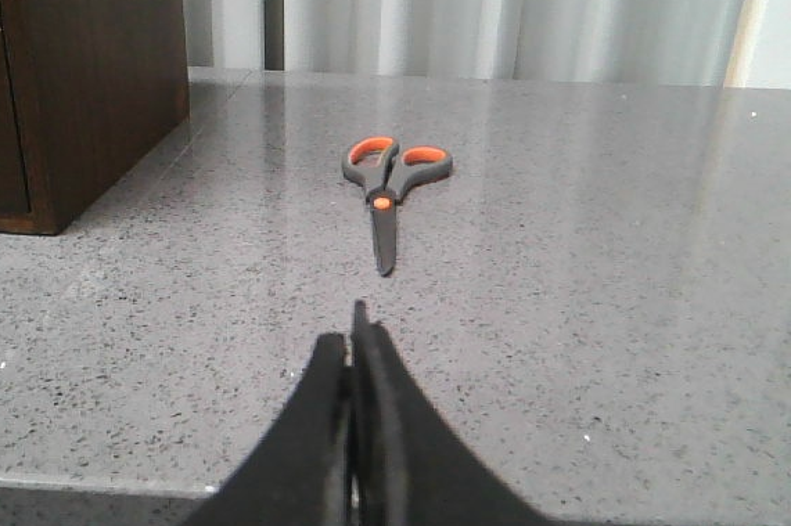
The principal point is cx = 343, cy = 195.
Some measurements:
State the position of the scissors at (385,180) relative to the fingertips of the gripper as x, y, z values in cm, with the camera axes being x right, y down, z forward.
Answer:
2.6, -4.2, 35.1
